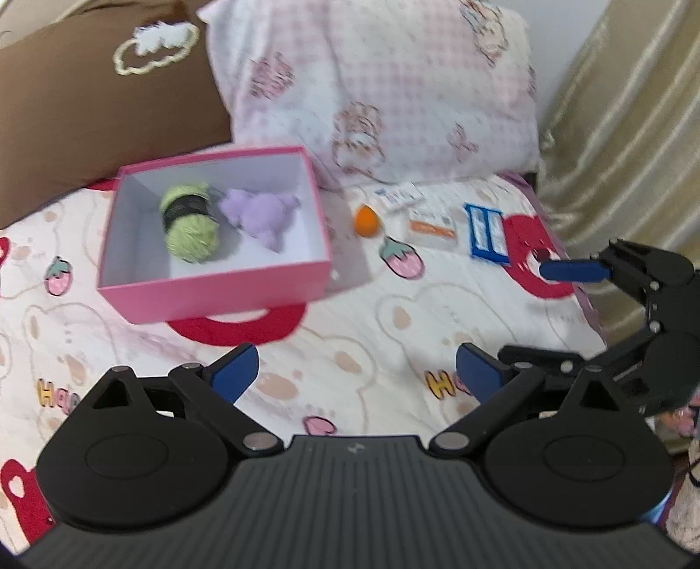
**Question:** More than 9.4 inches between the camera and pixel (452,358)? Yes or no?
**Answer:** yes

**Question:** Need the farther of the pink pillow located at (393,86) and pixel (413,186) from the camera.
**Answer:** pixel (413,186)

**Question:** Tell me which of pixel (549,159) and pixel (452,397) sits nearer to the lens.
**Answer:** pixel (452,397)

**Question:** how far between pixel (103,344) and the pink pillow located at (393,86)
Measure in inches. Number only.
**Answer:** 23.7

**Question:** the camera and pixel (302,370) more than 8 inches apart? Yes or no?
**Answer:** yes

